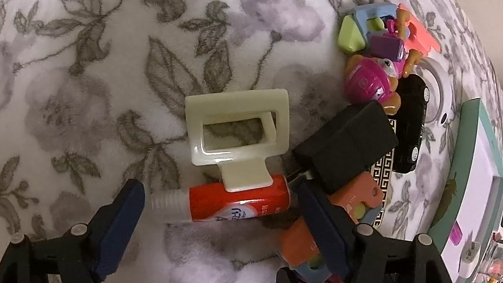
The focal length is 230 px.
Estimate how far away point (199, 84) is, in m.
0.137
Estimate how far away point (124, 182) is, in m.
0.125
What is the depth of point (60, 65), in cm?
12.8
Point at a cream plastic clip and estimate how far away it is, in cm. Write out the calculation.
Pixel: (242, 167)
Edges: (235, 91), (243, 190)
Size in pixels = √((243 − 235)² + (190 − 91)²) = 99 px
Physical size ≈ 4.6 cm
Depth = focal length × physical size / size in pixels = 230 × 4.6 / 99 = 10.7 cm
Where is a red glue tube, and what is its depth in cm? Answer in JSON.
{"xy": [208, 201], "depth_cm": 11.0}
